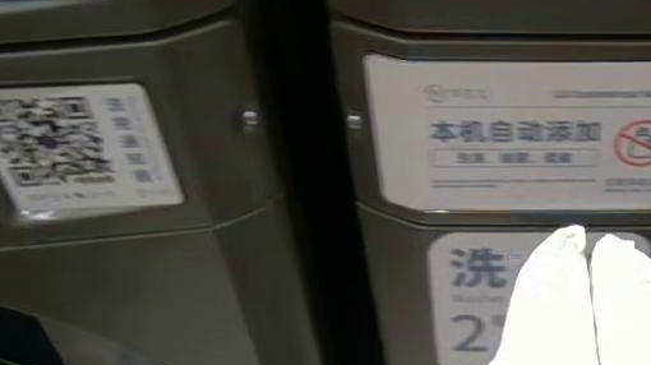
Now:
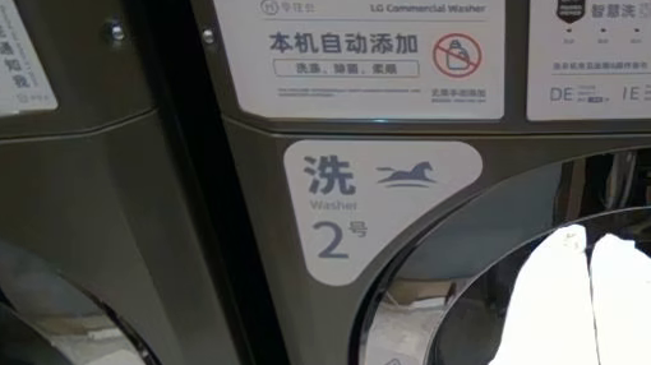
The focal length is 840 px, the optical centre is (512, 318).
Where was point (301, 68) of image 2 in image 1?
[463, 158]
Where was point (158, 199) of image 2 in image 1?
[278, 291]
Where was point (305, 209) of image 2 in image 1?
[445, 303]
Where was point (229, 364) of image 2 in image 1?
out of view
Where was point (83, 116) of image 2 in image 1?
[209, 210]
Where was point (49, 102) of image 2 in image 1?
[172, 197]
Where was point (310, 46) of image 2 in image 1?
[477, 135]
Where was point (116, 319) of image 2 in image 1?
out of view
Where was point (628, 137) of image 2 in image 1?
out of view
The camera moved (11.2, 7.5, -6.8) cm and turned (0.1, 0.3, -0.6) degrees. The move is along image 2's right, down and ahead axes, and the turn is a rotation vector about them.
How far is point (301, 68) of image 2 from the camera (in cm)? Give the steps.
Same point in image 1: (463, 158)
Lens distortion: small
Corrected for the turn = (463, 158) rotated by (-0.1, -0.3, 0.6) degrees = (460, 159)
Disparity in x = 460 - 301 = 159 px
Pixels from centre = 460 - 512 = -52 px
Depth = (focal length * move right - pixels from centre * move ahead) / disparity = (840 * 11.2 - (-52) * (-6.8)) / 159 = (9408 - 353.6) / 159 = 9054.4 / 159 = 56.9 cm
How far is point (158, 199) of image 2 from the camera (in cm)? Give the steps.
Same point in image 1: (278, 291)
Lens distortion: small
Corrected for the turn = (278, 291) rotated by (-0.1, -0.3, 0.6) degrees = (274, 290)
Disparity in x = 274 - 158 = 116 px
Pixels from centre = 274 - 512 = -238 px
Depth = (focal length * move right - pixels from centre * move ahead) / disparity = (840 * 11.2 - (-238) * (-6.8)) / 116 = (9408 - 1618.4) / 116 = 7789.6 / 116 = 67.2 cm
